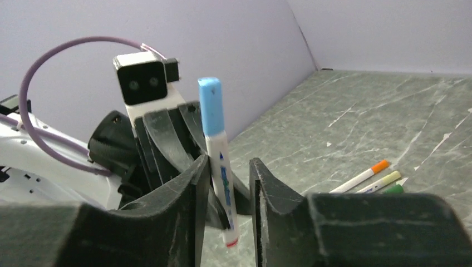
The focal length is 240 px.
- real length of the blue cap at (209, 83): 3.2 cm
